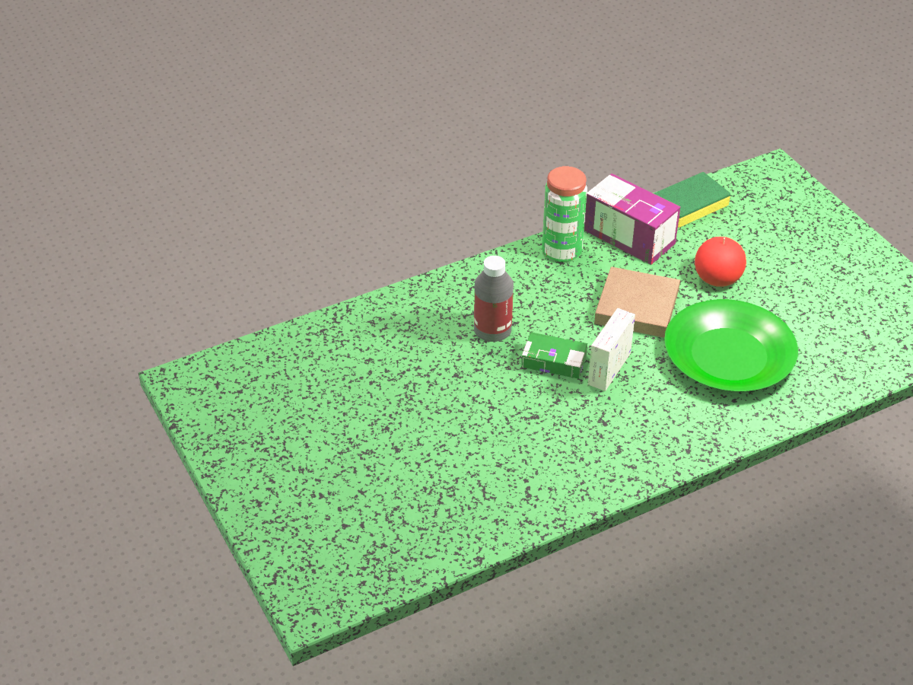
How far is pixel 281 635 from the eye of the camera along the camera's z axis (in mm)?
1804

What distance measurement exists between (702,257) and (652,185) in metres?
1.455

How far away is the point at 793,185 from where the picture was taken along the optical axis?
2.433 m

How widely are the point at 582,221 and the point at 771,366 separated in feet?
1.170

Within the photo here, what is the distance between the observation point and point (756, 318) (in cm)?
218.3

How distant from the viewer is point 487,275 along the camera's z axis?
210.4 cm

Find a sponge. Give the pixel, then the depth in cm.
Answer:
[696,197], 236.9 cm

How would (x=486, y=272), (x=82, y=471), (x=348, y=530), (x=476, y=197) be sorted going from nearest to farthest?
(x=348, y=530) < (x=486, y=272) < (x=82, y=471) < (x=476, y=197)

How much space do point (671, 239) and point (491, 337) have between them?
346 millimetres

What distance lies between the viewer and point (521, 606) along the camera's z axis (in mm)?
2751

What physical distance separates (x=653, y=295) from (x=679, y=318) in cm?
5.8

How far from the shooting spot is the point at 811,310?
7.279ft

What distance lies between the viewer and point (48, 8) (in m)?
4.216

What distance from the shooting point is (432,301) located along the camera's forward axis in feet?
7.318

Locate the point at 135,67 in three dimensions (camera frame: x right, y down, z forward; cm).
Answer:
(-85.2, -72.9, 400.8)

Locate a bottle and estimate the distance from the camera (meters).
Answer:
(493, 301), 2.114 meters

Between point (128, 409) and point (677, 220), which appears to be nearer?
point (677, 220)

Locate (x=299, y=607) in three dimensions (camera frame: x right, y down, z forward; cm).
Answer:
(-19.0, 32.1, 183.1)

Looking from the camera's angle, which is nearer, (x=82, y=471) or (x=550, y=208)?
(x=550, y=208)
